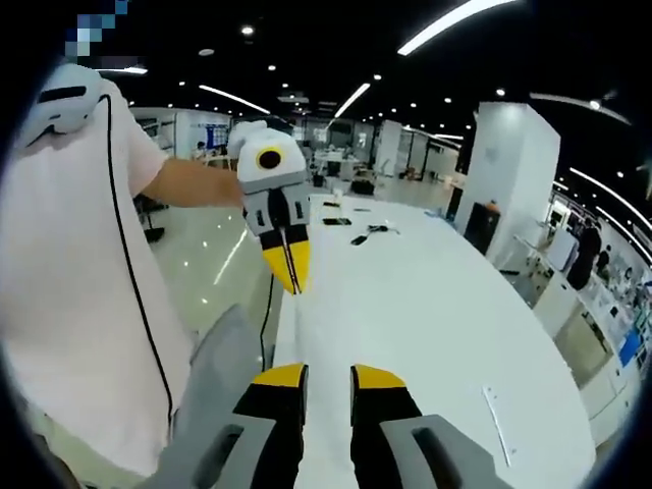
> What is the depth value of the spot at (404, 294) (cm)? Answer in JSON.
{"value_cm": 75.3}
> How far does the spot at (430, 152) lie from the point of view of this shot (cm)? Answer in JSON.
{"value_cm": 576.0}
> i need the depth for the spot at (211, 289)
Report lengths in cm. Answer in JSON.
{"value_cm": 212.2}
> Along the viewing direction, how far away is the spot at (208, 312) (cm)? Answer in JSON.
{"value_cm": 186.8}
> In this picture, how far from the camera is the spot at (285, 356) (cm)? Answer in JSON.
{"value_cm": 50.0}
> Report the point-to-point distance between the spot at (285, 356) and the spot at (211, 289). Report lengths in cm. Answer in JSON.
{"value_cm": 199.8}
> Is the spot at (246, 156) set back farther from the camera than the spot at (415, 342)? Answer in JSON.
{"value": false}
